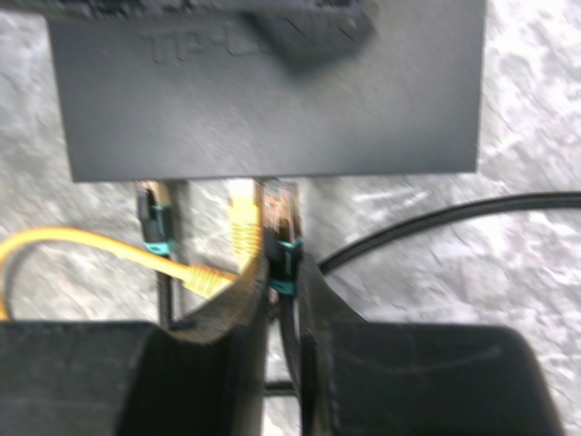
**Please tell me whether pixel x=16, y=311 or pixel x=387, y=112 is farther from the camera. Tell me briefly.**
Farther: pixel x=16, y=311

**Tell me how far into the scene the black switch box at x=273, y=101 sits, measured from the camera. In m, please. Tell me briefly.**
0.127 metres from the camera.

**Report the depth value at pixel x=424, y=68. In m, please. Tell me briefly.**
0.116 metres.

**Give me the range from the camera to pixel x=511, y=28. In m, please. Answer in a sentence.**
That's 0.130 metres.

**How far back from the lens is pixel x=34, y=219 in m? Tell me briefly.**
Estimated at 0.187 metres.

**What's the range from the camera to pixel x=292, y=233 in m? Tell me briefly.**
Roughly 0.129 metres.

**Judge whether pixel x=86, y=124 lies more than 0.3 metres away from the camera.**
Nope.

